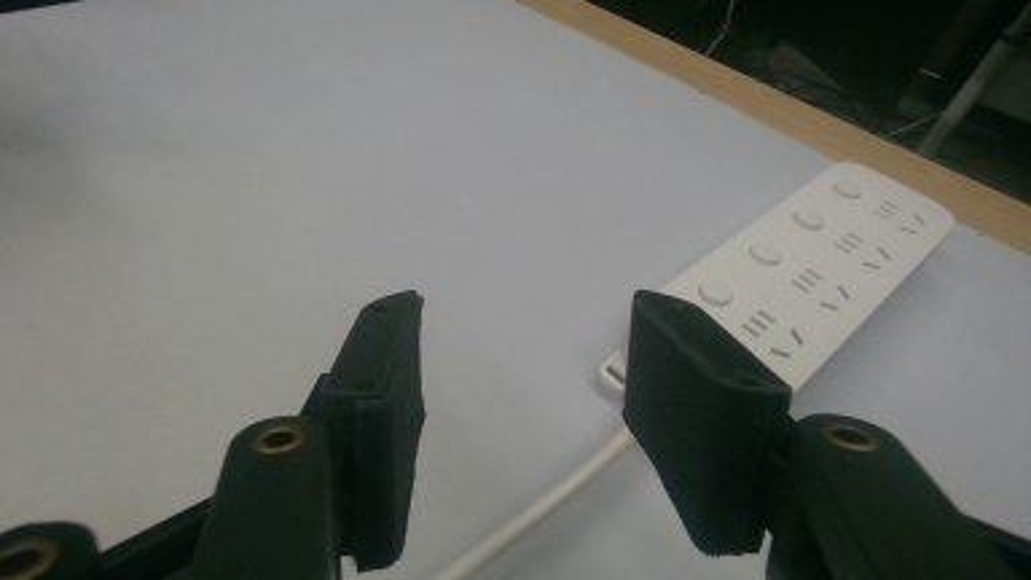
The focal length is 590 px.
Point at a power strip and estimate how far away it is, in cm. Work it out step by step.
Location: (790, 283)
Edge pixels: (766, 214), (868, 313)
Size in pixels = sqrt((868 - 766)**2 + (313 - 214)**2) = 142 px
Actual size ~ 6.7 cm
Distance from the camera = focal length * actual size / size in pixels = 590 * 6.7 / 142 = 27.8 cm
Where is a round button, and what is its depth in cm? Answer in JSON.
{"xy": [715, 294], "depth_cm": 25.2}
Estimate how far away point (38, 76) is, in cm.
40.2
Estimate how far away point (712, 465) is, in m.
0.07
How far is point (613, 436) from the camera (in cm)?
24.1
